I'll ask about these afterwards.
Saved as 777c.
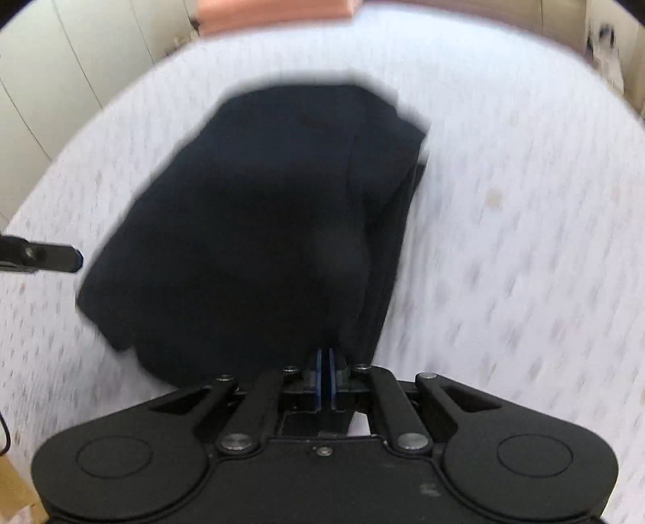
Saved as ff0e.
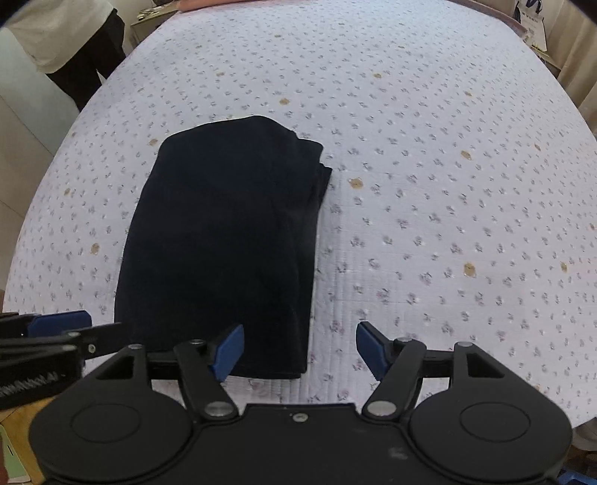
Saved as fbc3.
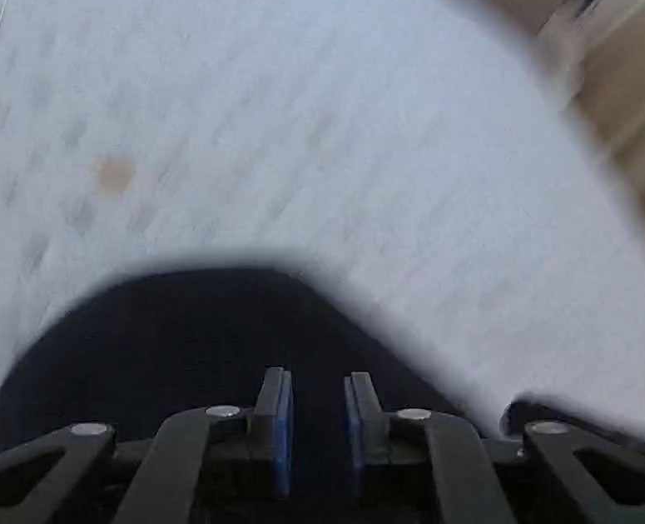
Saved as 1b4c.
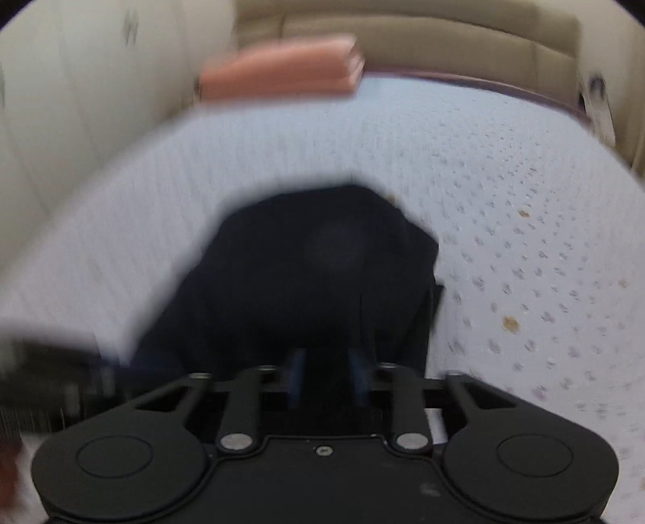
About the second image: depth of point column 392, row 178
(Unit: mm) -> 412 mm
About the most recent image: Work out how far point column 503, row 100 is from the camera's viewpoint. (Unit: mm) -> 1030 mm
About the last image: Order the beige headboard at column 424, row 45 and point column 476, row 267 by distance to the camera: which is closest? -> point column 476, row 267
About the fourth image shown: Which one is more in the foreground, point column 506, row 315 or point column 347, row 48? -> point column 506, row 315
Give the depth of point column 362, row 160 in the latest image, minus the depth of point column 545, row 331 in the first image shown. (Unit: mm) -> 383 mm
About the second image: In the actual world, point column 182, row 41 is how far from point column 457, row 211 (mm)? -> 934 mm
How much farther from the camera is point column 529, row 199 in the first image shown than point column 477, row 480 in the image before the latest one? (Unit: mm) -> 204 mm
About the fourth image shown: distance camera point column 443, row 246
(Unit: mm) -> 403 mm
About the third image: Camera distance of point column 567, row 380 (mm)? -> 480 mm
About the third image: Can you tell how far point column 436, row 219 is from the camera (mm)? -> 486 mm
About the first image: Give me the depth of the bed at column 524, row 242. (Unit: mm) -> 254 mm
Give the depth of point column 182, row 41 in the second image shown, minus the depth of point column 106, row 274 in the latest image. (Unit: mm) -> 204 mm
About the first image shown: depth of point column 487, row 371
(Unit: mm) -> 201 mm
